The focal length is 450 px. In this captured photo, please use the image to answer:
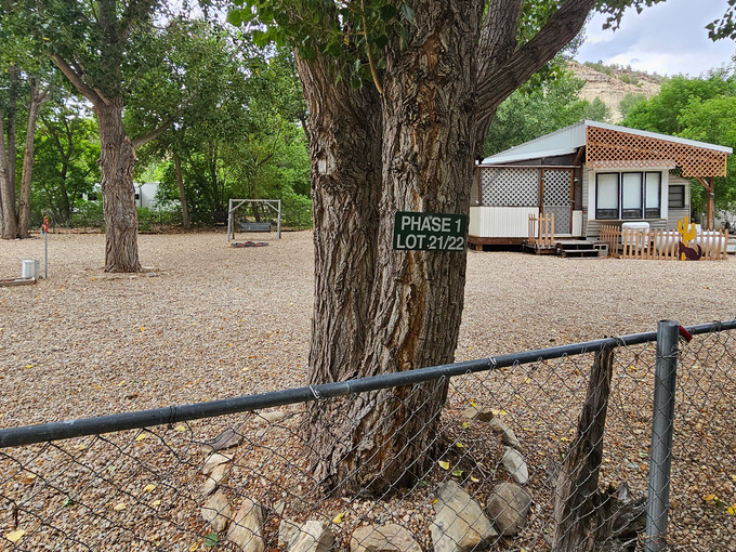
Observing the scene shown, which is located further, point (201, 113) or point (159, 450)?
point (201, 113)

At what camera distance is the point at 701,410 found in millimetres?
3169

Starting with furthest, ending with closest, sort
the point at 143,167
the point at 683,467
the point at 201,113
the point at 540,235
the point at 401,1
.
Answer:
the point at 143,167 > the point at 540,235 > the point at 201,113 > the point at 683,467 > the point at 401,1

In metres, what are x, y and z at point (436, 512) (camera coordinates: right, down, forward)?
(0.29, 0.96, 1.97)

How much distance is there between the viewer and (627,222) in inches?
520

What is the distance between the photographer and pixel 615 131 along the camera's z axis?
12.7m

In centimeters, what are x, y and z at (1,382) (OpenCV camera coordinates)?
(-293, 82, 372)

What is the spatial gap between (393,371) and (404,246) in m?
0.57

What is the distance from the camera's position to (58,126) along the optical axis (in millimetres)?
21096

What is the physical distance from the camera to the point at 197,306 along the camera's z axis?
6.23 meters

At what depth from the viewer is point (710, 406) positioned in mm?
3230

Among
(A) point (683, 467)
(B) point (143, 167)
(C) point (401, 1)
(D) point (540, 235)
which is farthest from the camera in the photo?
(B) point (143, 167)

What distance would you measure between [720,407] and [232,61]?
9.57 m

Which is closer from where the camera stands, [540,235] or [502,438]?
[502,438]

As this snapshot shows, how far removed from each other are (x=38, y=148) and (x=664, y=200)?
1055 inches

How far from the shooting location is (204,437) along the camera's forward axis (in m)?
2.87

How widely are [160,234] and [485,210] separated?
13.0 metres

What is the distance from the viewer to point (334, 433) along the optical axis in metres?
2.18

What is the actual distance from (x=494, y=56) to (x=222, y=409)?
2196 mm

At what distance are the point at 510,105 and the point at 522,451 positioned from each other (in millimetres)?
22537

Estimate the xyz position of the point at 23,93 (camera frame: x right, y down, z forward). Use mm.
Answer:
(-11466, -6134, 14312)

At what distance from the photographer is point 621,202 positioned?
13.6 m
